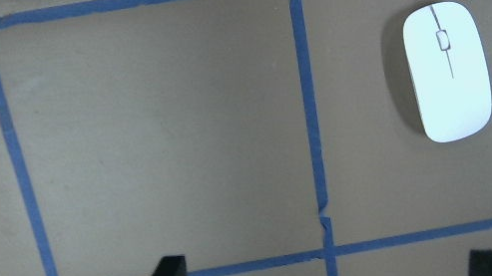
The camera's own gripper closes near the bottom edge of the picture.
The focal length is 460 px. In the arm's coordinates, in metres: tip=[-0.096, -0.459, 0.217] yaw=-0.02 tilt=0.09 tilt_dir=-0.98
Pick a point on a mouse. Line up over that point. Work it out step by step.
Mouse: at (442, 41)
Where the gripper would land: (291, 121)
Offset right in the image ≈ 0.115 m
Offset up in the image ≈ 0.064 m
Image right, in the arm's axes = (cos(yaw), sin(yaw)) = (cos(-0.02), sin(-0.02)) = (1.000, -0.020)
Image up, in the arm's axes = (-sin(yaw), cos(yaw)) = (0.020, 1.000)
Move = offset right × image right + offset up × image up = 0.115 × (1.000, -0.020) + 0.064 × (0.020, 1.000) = (0.116, 0.062) m
New position = tip + move = (-0.096, -0.459) + (0.116, 0.062) = (0.020, -0.397) m
Length of the move = √(0.116² + 0.062²) = 0.132 m
Lined up before moving (within 0.02 m)? 0.132 ≥ 0.02, so no
